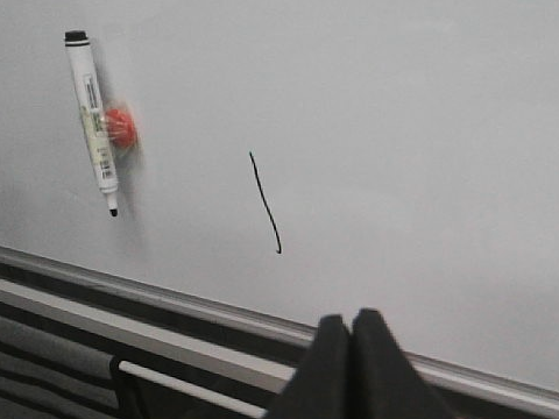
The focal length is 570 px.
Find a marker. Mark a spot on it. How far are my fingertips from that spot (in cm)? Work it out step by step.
Where the fingertips would meet: at (357, 354), depth ≈ 11.7 cm
Marker: at (76, 40), depth ≈ 38.0 cm
Ahead = object depth - fingertip depth = 38.0 - 11.7 = 26.3 cm
Right of the fingertips ≈ -18.4 cm
Down from the fingertips ≈ -13.7 cm
Total distance = √(ahead² + right² + down²) = √(26.3² + (-18.4)² + (-13.7)²) = 34.9 cm
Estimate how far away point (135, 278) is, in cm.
49.8
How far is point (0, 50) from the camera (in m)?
0.457
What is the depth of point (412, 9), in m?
0.291
